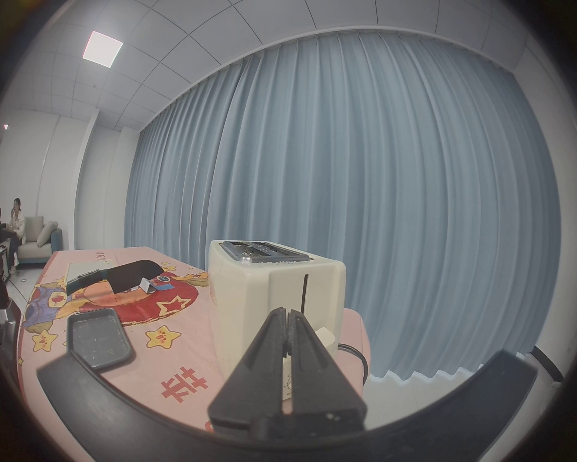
<question>Which one is less deep in the scene, the spot at (242, 210) or the cream two-slot toaster near (273, 294)? Tell me briefly.</question>
<answer>The cream two-slot toaster near (273, 294), by the look of it.</answer>
<question>From this vantage point, how far off is the spot at (345, 242)? A rough figure will do. Tell me briefly.</question>
<answer>Approximately 82 centimeters.</answer>
<question>At what distance from the camera does the spot at (309, 115) appear? A rough figure will do. Tell me briefly.</question>
<answer>About 92 centimeters from the camera.</answer>
<question>Under 300 centimeters from the camera, the spot at (196, 228)?</question>
<answer>yes</answer>
<question>Looking at this photo, what's the depth of the spot at (186, 207)? A rough figure will do. Tell me briefly.</question>
<answer>It's 136 centimeters away.</answer>
<question>Give me the range from the camera to the spot at (237, 218). A rough figure will do. Tell me briefly.</question>
<answer>112 centimeters or so.</answer>
<question>Estimate depth: the spot at (386, 352). A rough figure will do. Tell me briefly.</question>
<answer>About 73 centimeters.</answer>
